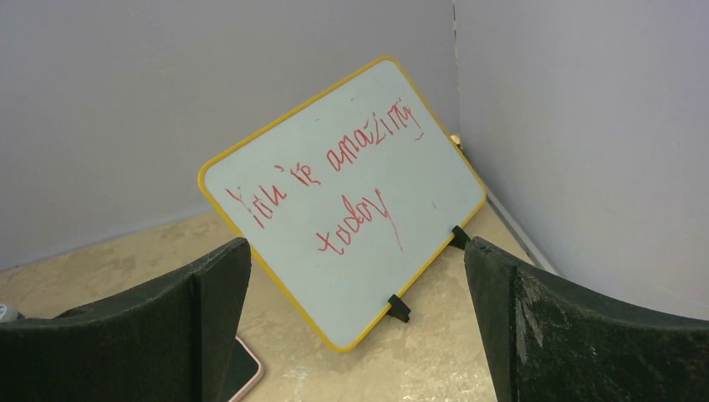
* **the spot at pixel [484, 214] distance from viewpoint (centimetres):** 59.7
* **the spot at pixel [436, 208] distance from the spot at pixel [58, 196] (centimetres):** 75.5
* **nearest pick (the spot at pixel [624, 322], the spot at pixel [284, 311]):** spot at pixel [624, 322]
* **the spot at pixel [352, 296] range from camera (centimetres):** 45.2
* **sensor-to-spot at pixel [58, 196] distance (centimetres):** 73.1
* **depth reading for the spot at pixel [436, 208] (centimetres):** 53.7
